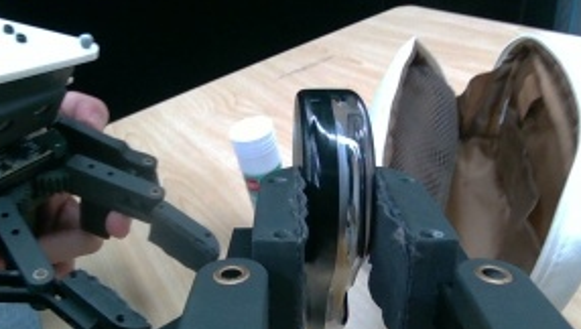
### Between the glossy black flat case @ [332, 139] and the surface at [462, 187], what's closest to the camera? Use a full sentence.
Measured from the camera, the closer of the glossy black flat case @ [332, 139] and the surface at [462, 187] is the glossy black flat case @ [332, 139].

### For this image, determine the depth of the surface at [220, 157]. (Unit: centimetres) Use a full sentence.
From where the picture was taken, the surface at [220, 157] is about 42.9 cm away.

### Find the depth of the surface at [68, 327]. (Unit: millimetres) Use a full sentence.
From the viewpoint of this photo, the surface at [68, 327] is 288 mm away.

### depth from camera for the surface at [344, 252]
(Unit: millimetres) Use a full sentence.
The surface at [344, 252] appears at a camera distance of 97 mm.

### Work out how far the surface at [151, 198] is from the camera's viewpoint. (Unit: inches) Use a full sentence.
The distance between the lens and the surface at [151, 198] is 8.3 in.

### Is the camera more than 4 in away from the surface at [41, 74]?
yes

